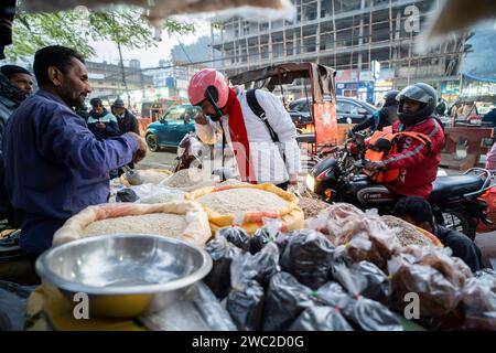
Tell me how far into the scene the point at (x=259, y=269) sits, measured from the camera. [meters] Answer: Looks like 1.065 meters.
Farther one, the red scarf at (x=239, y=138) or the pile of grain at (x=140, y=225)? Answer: Probably the red scarf.
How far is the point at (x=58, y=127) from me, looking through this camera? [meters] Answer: 1.322 meters or so.
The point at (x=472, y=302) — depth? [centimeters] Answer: About 102.8 centimeters from the camera.
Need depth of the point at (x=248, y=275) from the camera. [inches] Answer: The point at (x=248, y=275) sits about 41.0 inches away.
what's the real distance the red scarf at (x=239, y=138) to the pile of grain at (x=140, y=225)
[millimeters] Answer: Looks like 1062 millimeters.
